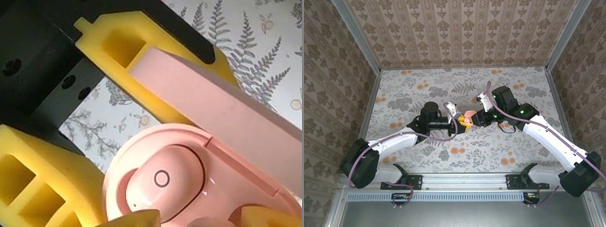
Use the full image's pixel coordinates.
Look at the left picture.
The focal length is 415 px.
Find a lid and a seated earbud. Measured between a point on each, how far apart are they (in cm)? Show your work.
Lid: at (268, 139), depth ≈ 8.2 cm
Seated earbud: at (159, 181), depth ≈ 10.0 cm
Gap across the image ≈ 2.7 cm
Depth gap = 10.0 − 8.2 = 1.8 cm
Straight-line distance = √(gap across the image² + depth gap²) = √(2.7² + 1.8²) = 3.2 cm
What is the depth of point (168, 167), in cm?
10.1
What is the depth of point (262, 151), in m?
0.083
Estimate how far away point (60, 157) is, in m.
0.120
